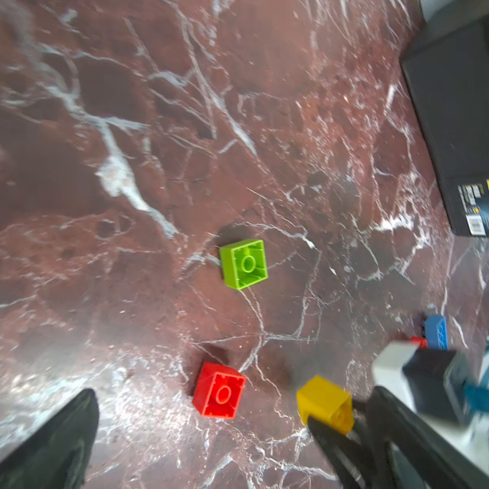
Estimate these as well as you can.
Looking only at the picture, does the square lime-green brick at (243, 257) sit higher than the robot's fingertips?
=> Yes.
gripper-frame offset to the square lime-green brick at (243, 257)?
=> The hand-frame displacement from the fingertips to the square lime-green brick at (243, 257) is 8 millimetres to the right, 23 millimetres down and 134 millimetres forward.
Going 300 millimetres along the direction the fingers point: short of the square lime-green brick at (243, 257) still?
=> no
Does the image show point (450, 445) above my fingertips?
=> No.
